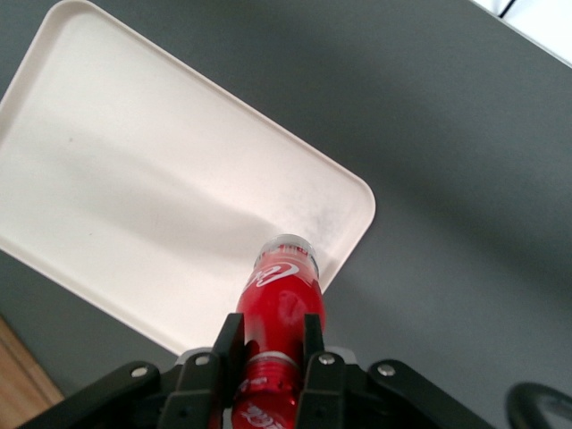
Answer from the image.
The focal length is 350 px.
Quick one: depth of the coke bottle at pixel (279, 308)? Round it. 6 inches
Quick one: depth of the surface at (184, 169)? Round it. 14 inches
Quick one: depth of the surface at (509, 134)? Round it. 14 inches
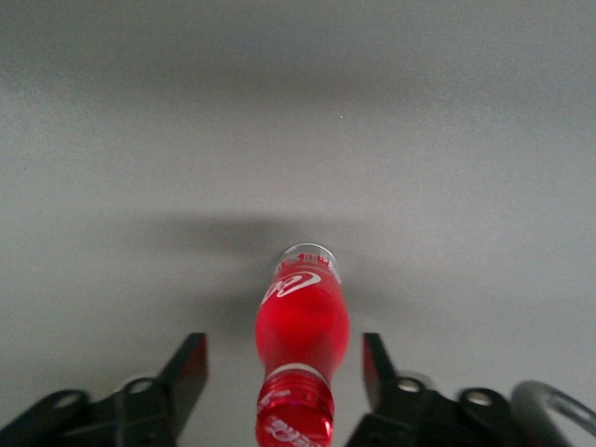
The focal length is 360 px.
Quick one: depth of the small red coke bottle at pixel (300, 353)? Round it. 6 inches
Quick one: depth of the surface at (303, 261)? Round it. 9 inches
Quick one: depth of the surface at (82, 27)? Round it. 11 inches
